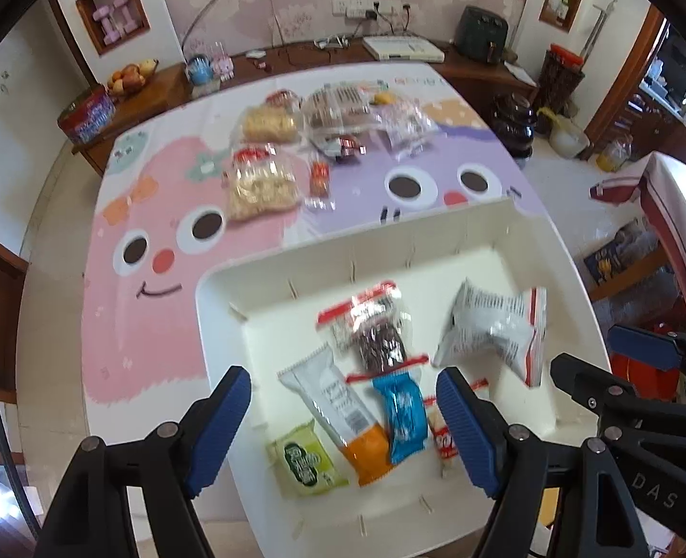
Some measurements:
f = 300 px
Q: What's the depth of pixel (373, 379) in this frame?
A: About 258 millimeters
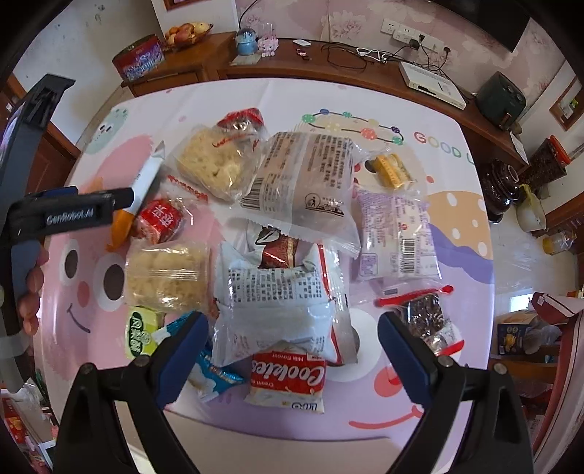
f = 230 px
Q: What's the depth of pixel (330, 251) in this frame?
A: About 162 millimeters
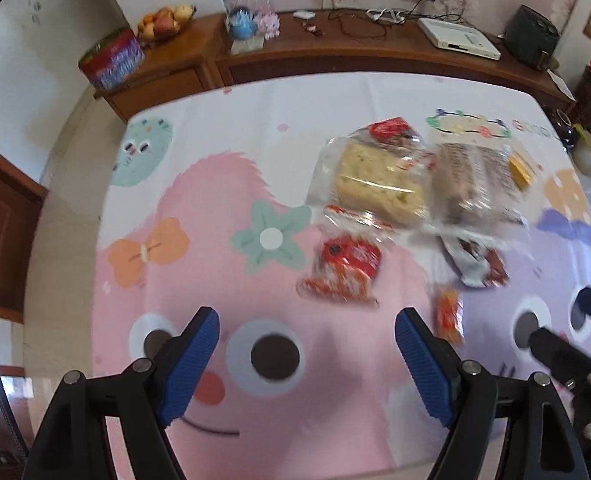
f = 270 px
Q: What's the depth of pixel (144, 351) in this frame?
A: About 221 millimeters
